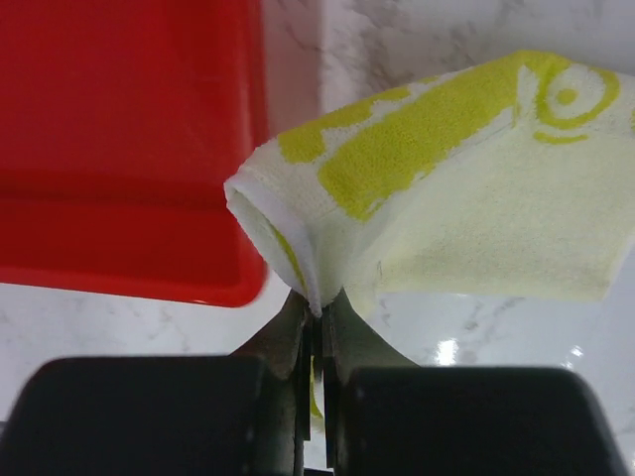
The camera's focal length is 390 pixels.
In camera coordinates, the point at (186, 253) has a depth of 23 cm.
The distance separating the point at (5, 344) and the point at (423, 398) is roughly 47 cm.
The distance of the point at (575, 347) from the point at (186, 253) is about 28 cm.
From the camera's viewpoint, the farther of the point at (575, 347) and the point at (423, 398) is the point at (575, 347).
